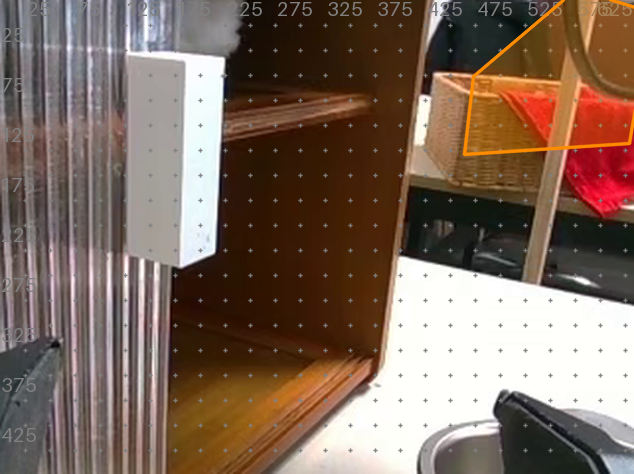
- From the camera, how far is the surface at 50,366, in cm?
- 9.7 centimeters
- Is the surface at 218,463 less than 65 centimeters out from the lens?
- Yes
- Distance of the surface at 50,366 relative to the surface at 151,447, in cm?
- 17.1 centimeters
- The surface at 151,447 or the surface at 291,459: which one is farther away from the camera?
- The surface at 291,459
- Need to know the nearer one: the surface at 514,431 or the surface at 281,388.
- The surface at 514,431
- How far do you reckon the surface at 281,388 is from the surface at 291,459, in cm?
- 4.2 centimeters
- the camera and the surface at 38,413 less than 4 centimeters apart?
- No
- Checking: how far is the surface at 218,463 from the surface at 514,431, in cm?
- 24.7 centimeters
